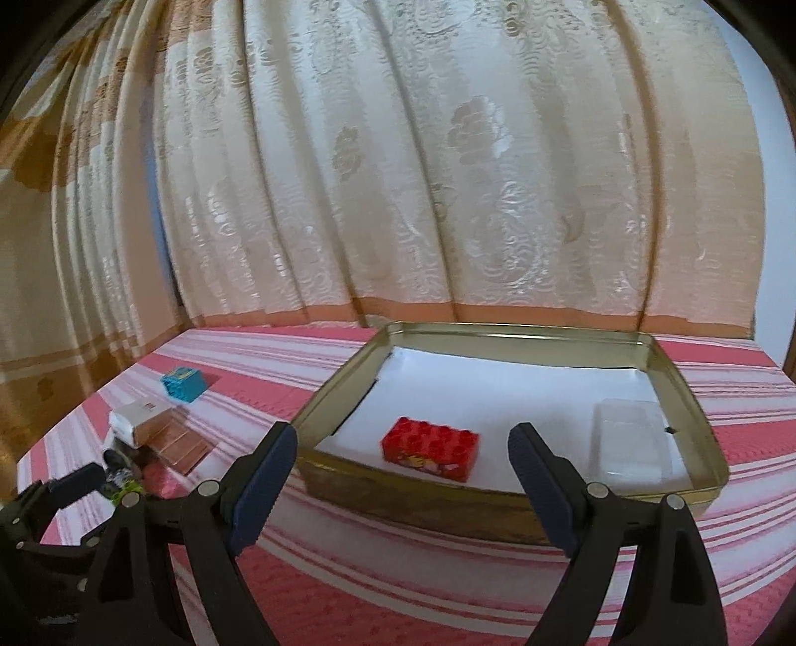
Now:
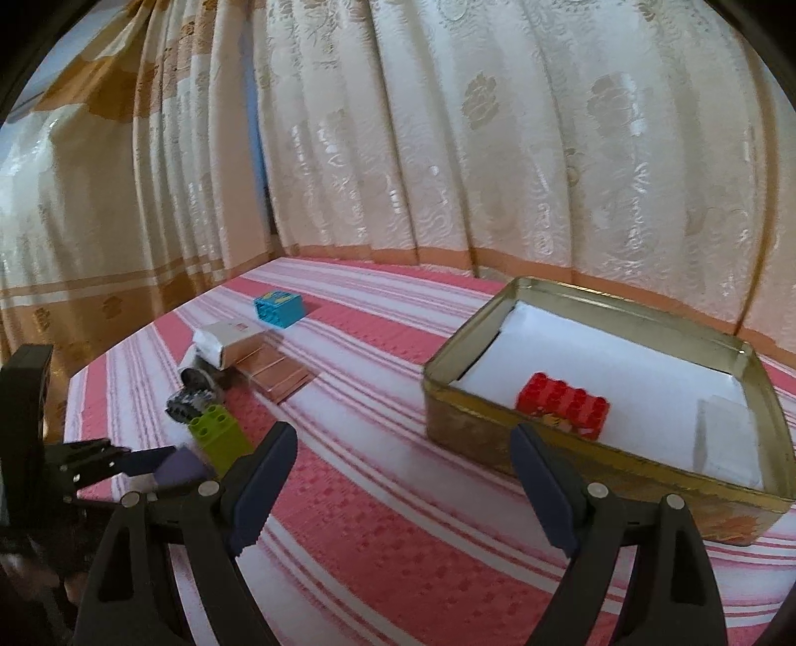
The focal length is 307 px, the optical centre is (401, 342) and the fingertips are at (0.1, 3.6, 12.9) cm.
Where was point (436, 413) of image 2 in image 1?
[304, 470]
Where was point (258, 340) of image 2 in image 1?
[166, 417]
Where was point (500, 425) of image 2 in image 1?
[353, 476]
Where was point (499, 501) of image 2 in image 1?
[374, 543]
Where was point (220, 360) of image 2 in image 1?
[133, 439]
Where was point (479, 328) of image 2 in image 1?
[348, 382]
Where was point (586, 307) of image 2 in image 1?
[462, 339]
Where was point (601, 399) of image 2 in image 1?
[466, 432]
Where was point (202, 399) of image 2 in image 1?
[122, 477]
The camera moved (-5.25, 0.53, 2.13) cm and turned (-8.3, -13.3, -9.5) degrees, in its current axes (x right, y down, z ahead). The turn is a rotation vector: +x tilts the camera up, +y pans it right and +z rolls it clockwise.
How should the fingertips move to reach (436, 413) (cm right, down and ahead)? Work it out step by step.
In image 1: (304, 470)
Lens distortion: too large to triangulate
Depth ≈ 18.3 cm
Right of the camera = (x - centre x) · depth / focal length = (436 - 401) · 18.3 / 307 = 2.1 cm
Down from the camera = (y - centre y) · depth / focal length = (413 - 342) · 18.3 / 307 = 4.2 cm
Offset = (right, down, depth) - fingertips = (2.1, 4.2, 18.3) - (0.1, 3.6, 12.9) = (2.0, 0.6, 5.4) cm
If I closed now, would that point be between the fingertips? no
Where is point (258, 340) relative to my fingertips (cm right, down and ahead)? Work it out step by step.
In image 1: (166, 417)
Lens distortion: too large to triangulate
Depth ≈ 30.3 cm
Right of the camera ≈ -15.4 cm
Down from the camera ≈ -0.2 cm
Offset = (right, down, depth) - fingertips = (-15.4, -0.2, 30.3) - (0.1, 3.6, 12.9) = (-15.5, -3.8, 17.4) cm
If I closed now, would that point be between the fingertips? no
